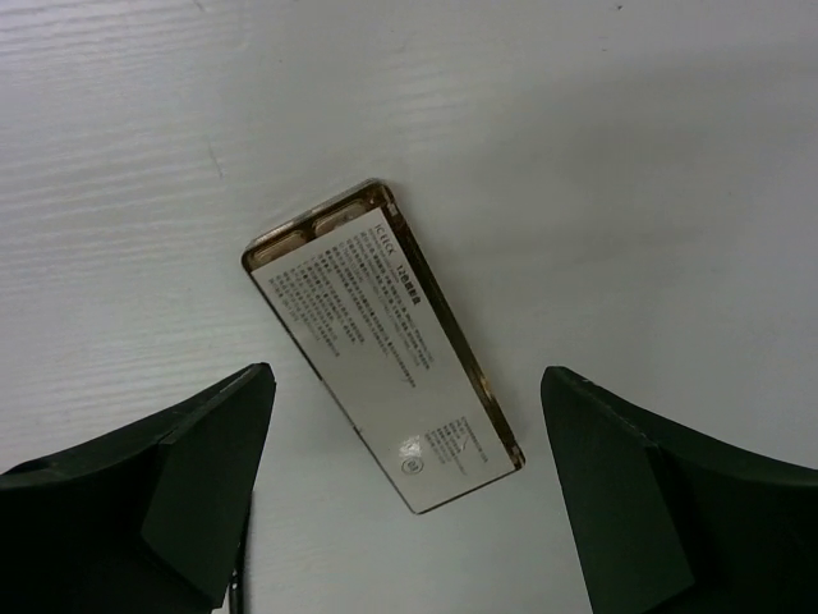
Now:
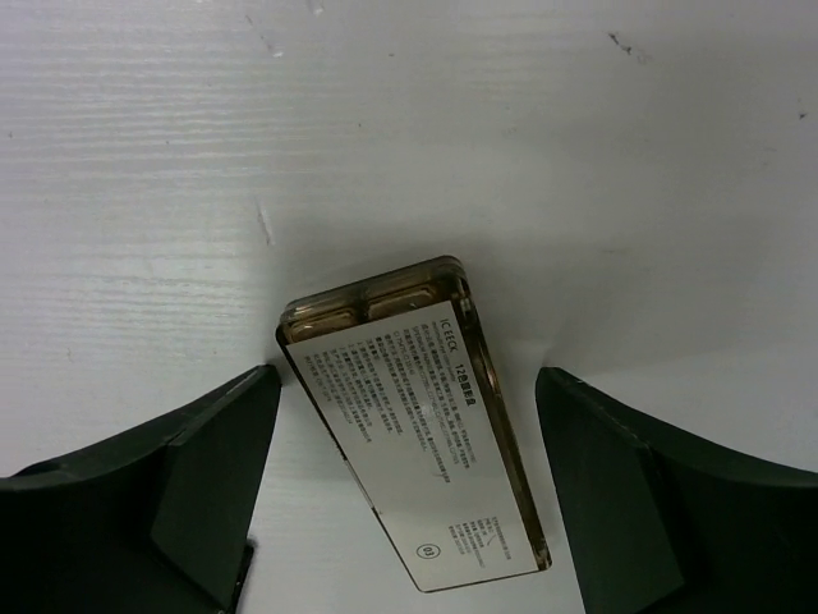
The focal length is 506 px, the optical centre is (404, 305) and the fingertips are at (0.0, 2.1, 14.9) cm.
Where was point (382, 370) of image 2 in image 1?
[336, 282]
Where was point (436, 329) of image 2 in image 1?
[373, 235]
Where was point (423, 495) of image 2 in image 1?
[396, 405]
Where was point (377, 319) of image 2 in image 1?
[323, 234]
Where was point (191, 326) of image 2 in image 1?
[169, 271]
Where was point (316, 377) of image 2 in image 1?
[281, 299]
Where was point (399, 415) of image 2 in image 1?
[358, 323]
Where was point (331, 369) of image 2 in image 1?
[293, 287]
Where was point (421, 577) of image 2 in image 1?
[412, 497]
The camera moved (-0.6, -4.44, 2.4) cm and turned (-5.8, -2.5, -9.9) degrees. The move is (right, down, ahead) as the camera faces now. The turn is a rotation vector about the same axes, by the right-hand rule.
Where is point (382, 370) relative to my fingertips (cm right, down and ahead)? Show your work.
In image 1: (336, 282)
Lens distortion: small
Corrected for the turn = (336, 282) rotated by (5.8, 2.5, 9.9) degrees = (367, 221)
Disparity in y = 221 − 370 = -149 px
Pixels from centre = 221 − 305 = -84 px
Depth = (focal length × move down − pixels from centre × move ahead) ÷ disparity = (506 × (-4.44) − (-84) × 2.4) ÷ (-149) = (-2246.64 − (-201.6)) ÷ (-149) = -2045.04 ÷ (-149) = 13.7 cm
Right of the camera = (x − centre x) × depth ÷ focal length = (382 − 404) × 13.7 ÷ 506 = -0.6 cm
Down from the camera = (y − centre y) × depth ÷ focal length = (370 − 305) × 13.7 ÷ 506 = 1.8 cm
Offset = (right, down, depth) − fingertips = (-0.6, 1.8, 13.7) − (0.0, 2.1, 14.9) = (-0.6, -0.3, -1.2) cm
Would the fingertips close on that exact spot? maybe
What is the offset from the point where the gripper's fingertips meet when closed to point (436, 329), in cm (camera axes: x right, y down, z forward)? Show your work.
In image 1: (373, 235)
Lens distortion: small
Corrected for the turn = (373, 235) rotated by (5.8, 2.5, 9.9) degrees = (412, 180)
Disparity in y = 180 − 329 = -149 px
Pixels from centre = 180 − 305 = -125 px
Depth = (focal length × move down − pixels from centre × move ahead) ÷ disparity = (506 × (-4.44) − (-125) × 2.4) ÷ (-149) = (-2246.64 − (-300)) ÷ (-149) = -1946.64 ÷ (-149) = 13.1 cm
Right of the camera = (x − centre x) × depth ÷ focal length = (436 − 404) × 13.1 ÷ 506 = 0.8 cm
Down from the camera = (y − centre y) × depth ÷ focal length = (329 − 305) × 13.1 ÷ 506 = 0.6 cm
Offset = (right, down, depth) − fingertips = (0.8, 0.6, 13.1) − (0.0, 2.1, 14.9) = (0.8, -1.5, -1.8) cm
Would the fingertips close on that exact spot? no
